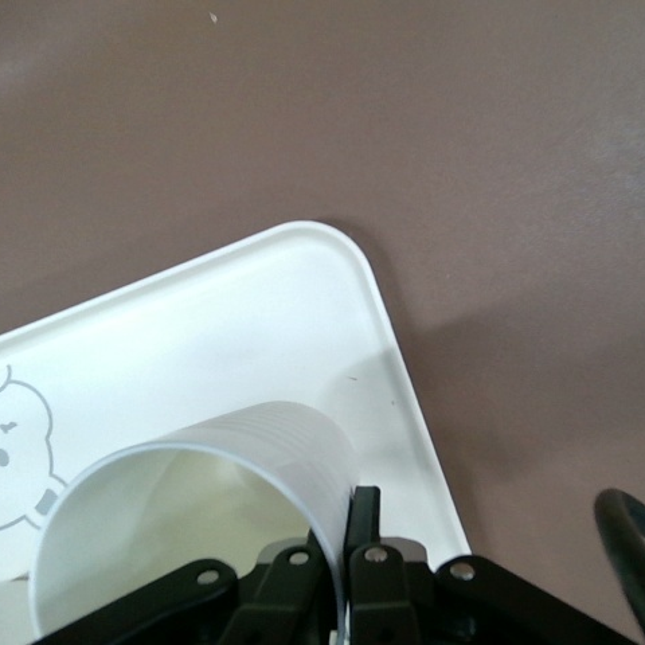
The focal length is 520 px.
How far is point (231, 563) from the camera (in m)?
0.186
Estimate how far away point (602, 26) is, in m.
0.225
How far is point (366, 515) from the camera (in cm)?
14.0
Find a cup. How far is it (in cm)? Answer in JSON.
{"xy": [238, 483], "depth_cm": 20.5}
